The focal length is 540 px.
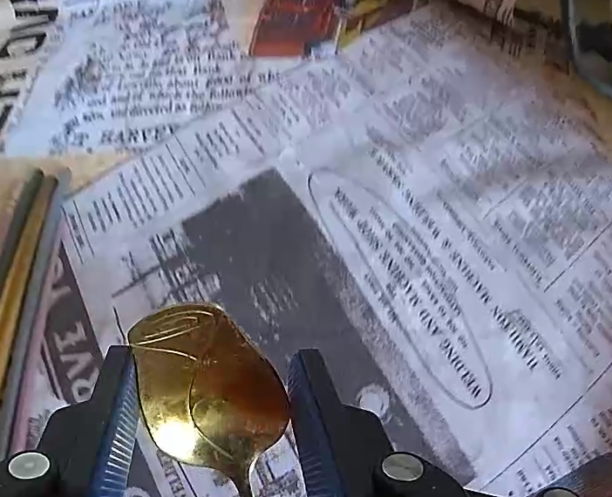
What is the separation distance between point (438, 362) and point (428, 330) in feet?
0.05

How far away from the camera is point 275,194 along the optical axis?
0.25 metres

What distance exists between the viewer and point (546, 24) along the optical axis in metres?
0.28

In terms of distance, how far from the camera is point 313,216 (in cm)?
24.6

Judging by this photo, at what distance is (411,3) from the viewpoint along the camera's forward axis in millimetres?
325

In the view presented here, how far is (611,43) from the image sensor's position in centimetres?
26.2

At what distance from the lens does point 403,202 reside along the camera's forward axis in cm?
24.8

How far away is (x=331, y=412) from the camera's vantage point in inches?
3.75

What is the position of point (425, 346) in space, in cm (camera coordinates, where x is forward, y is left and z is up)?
(21.5, -4.9, -4.0)

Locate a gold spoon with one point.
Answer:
[215, 381]

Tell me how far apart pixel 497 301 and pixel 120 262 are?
17.1 cm

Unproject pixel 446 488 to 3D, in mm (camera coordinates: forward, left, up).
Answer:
(76, -23, -37)

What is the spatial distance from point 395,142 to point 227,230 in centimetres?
9.6

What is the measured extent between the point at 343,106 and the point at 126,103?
0.12 meters

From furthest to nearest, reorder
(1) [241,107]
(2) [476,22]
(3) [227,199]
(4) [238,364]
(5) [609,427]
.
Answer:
1. (2) [476,22]
2. (1) [241,107]
3. (3) [227,199]
4. (5) [609,427]
5. (4) [238,364]

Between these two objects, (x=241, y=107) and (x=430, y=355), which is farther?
(x=241, y=107)

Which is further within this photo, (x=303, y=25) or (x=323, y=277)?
(x=303, y=25)

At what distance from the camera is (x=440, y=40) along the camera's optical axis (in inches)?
11.99
